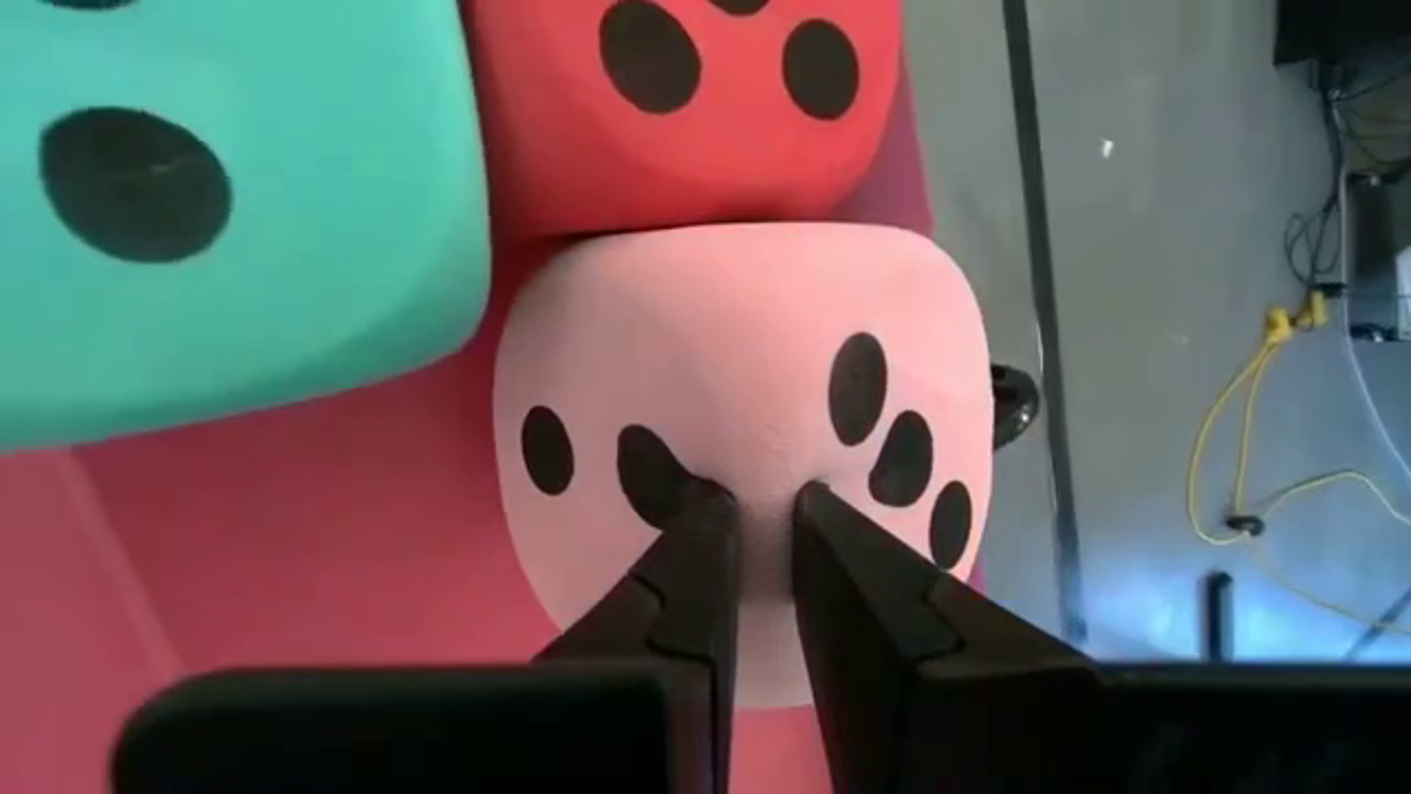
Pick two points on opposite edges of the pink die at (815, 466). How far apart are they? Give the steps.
Real size: about 9.4 cm
Edge pixels: (497, 466), (991, 466)
Apparent size = 991 - 497 = 494 px
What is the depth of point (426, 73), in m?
0.09
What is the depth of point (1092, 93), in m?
1.67
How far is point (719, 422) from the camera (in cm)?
10.1
